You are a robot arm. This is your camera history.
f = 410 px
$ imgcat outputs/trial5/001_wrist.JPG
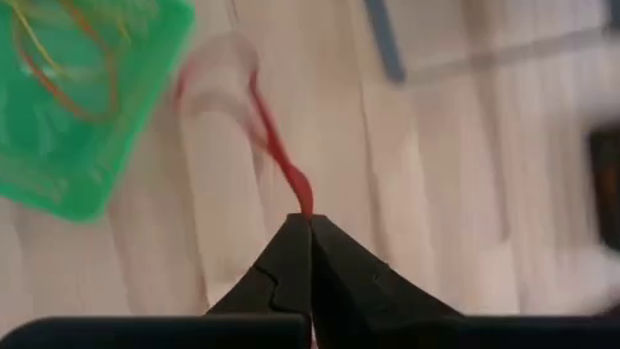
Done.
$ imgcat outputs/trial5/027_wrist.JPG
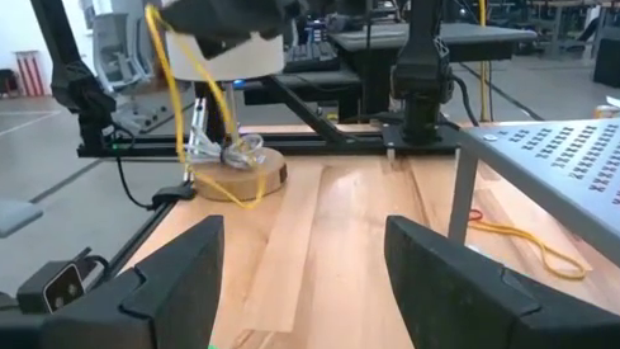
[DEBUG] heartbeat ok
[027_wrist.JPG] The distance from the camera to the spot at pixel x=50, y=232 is 207.1 centimetres.
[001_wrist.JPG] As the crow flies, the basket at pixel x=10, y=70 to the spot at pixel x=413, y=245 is 29.3 centimetres.
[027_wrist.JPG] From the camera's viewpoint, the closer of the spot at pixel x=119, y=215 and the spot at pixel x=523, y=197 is the spot at pixel x=523, y=197.
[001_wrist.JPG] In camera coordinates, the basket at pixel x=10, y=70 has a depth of 19.3 centimetres.
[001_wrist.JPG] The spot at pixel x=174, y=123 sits 23.6 centimetres from the camera.
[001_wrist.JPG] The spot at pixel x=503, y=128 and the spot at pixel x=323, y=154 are 18.6 centimetres apart.
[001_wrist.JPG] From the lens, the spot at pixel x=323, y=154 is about 28.8 centimetres away.
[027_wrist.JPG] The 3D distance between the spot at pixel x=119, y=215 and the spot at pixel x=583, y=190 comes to 236.2 centimetres.
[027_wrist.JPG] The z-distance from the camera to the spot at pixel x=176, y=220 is 52.5 centimetres.
